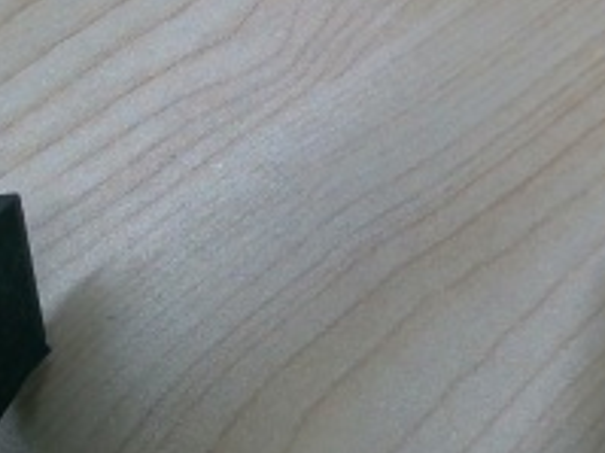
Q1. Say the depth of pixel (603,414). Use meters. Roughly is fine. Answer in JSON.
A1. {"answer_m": 0.09}

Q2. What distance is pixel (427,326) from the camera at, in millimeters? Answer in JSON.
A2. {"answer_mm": 95}

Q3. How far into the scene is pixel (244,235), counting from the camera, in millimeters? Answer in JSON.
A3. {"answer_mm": 102}

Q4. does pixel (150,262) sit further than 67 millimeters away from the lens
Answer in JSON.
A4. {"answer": true}

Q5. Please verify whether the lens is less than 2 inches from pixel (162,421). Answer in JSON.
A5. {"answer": false}

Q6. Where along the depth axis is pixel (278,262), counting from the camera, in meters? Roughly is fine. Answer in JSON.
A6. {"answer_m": 0.10}

